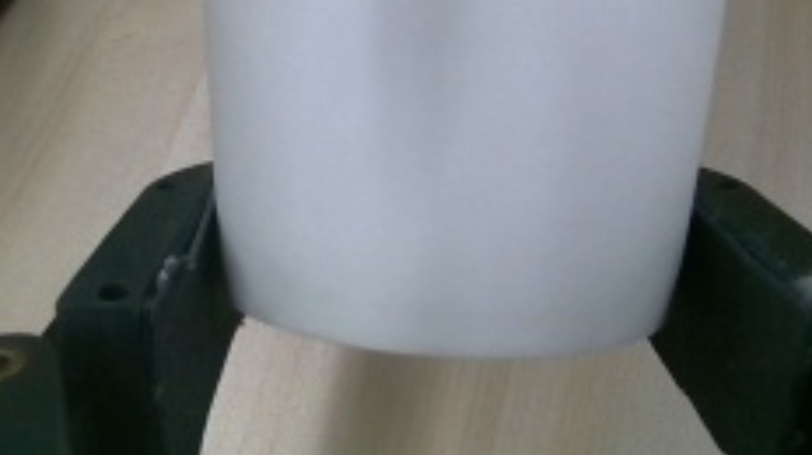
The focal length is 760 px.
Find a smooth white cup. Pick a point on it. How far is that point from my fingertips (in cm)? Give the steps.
Where the fingertips would meet: pixel (432, 218), depth: about 11.4 cm
Smooth white cup: pixel (467, 47), depth: about 6.4 cm
Forward = object depth - fingertip depth = 6.4 - 11.4 = -5.0 cm
Right of the fingertips: about -0.1 cm
Down from the fingertips: about -1.8 cm
Straight-line distance = sqrt(forward^2 + right^2 + down^2) = sqrt((-5.0)^2 + (-0.1)^2 + (-1.8)^2) = 5.3 cm
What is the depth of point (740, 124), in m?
0.17
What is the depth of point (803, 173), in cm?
16.2
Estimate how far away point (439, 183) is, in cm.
6.8
